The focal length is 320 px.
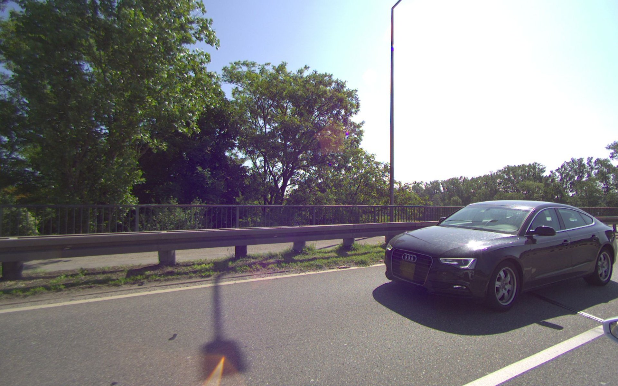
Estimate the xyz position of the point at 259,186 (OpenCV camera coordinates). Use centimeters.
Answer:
(-226, -38, 1380)

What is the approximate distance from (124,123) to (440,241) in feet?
25.0

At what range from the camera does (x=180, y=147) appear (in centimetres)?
1138

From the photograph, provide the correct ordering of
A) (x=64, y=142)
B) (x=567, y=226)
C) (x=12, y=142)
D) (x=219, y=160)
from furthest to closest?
1. (x=12, y=142)
2. (x=219, y=160)
3. (x=64, y=142)
4. (x=567, y=226)

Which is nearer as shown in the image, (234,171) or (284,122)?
(284,122)

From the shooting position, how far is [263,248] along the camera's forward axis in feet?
24.4

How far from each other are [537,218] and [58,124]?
421 inches

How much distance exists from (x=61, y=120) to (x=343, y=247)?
695cm

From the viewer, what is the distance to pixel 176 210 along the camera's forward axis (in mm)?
8421

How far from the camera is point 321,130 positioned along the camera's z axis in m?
12.9

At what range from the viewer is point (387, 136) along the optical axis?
11948 mm

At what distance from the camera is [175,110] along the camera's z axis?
8163 mm

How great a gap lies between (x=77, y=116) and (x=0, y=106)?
10074 millimetres

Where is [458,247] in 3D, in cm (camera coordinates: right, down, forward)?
(228, 78, 492)

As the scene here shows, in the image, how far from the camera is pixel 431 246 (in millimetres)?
5219

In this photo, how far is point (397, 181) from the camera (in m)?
13.1

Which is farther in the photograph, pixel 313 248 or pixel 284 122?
pixel 284 122

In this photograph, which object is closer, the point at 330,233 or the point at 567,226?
the point at 567,226

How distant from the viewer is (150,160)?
36.0 feet

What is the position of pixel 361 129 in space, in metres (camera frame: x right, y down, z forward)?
(2.69, -3.39, 17.03)

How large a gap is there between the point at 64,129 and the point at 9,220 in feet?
8.32

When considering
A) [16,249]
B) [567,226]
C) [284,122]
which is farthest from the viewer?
[284,122]

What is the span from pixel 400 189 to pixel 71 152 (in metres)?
10.6
